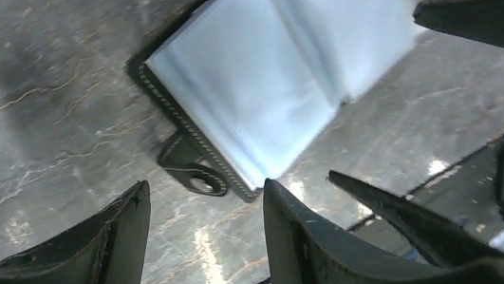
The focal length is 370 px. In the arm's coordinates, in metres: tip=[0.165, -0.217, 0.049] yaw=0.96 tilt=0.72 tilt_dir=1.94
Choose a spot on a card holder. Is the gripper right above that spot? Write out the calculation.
Card holder: at (281, 57)
Going straight down, the gripper lands at: (169, 162)
Offset right in the image ≈ 0.057 m
Offset up in the image ≈ 0.050 m
Image right, in the arm's axes = (cos(yaw), sin(yaw)) = (cos(0.96), sin(0.96)) = (0.574, 0.819)
Image up, in the arm's axes = (-sin(yaw), cos(yaw)) = (-0.819, 0.574)
Move = offset right * image right + offset up * image up = 0.057 * (0.574, 0.819) + 0.050 * (-0.819, 0.574) = (-0.008, 0.075) m
Target = tip + move = (0.165, -0.217) + (-0.008, 0.075) = (0.157, -0.142) m
Length of the move = sqrt((-0.008)^2 + 0.075^2) = 0.075 m
Lined up (within 0.02 m)? 0.075 >= 0.02, so no
